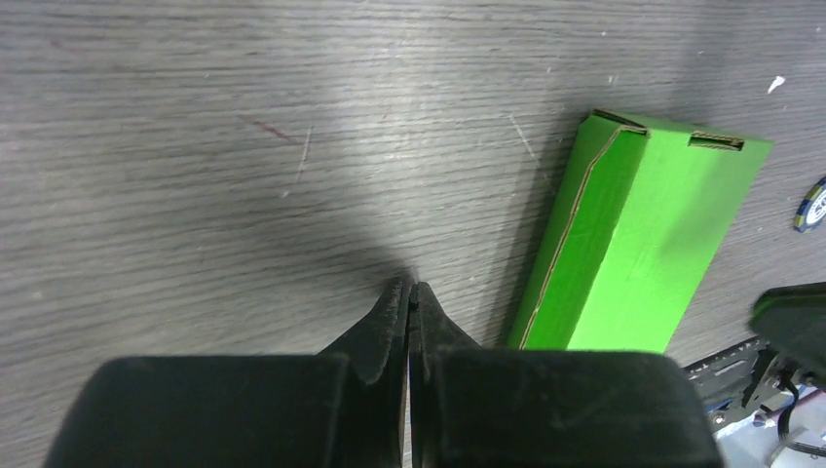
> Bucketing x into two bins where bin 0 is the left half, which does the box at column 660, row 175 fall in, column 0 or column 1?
Column 1
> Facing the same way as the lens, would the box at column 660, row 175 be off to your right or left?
Right
